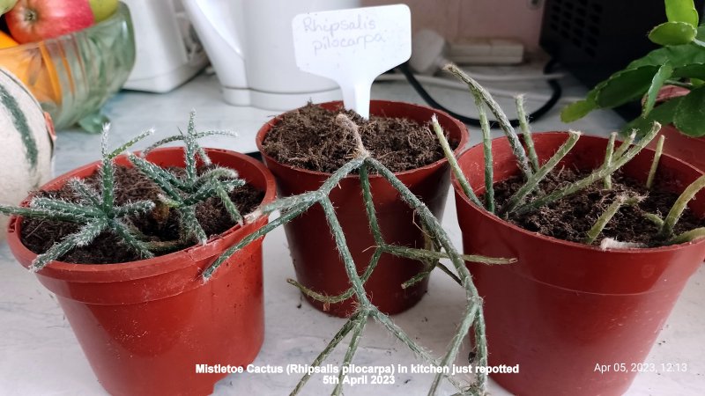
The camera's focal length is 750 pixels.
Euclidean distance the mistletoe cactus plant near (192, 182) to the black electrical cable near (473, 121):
282 mm
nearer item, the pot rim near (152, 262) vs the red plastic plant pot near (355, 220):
the pot rim
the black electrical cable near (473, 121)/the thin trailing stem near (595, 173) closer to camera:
the thin trailing stem
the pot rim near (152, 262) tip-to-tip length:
98 mm
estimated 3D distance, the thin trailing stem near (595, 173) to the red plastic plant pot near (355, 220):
107 mm
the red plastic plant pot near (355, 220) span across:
107 mm
